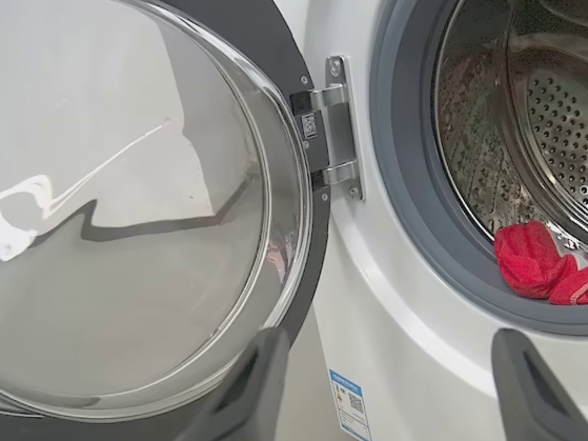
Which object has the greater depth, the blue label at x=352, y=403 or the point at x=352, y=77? The blue label at x=352, y=403
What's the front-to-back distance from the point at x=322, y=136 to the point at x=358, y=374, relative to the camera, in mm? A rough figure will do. 121 mm
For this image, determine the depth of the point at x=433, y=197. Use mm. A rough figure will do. 534 mm
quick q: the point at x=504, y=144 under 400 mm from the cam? No
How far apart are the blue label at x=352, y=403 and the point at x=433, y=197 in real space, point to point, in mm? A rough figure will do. 325 mm
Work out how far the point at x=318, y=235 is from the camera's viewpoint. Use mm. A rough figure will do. 536 mm
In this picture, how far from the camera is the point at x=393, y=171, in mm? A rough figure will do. 509 mm
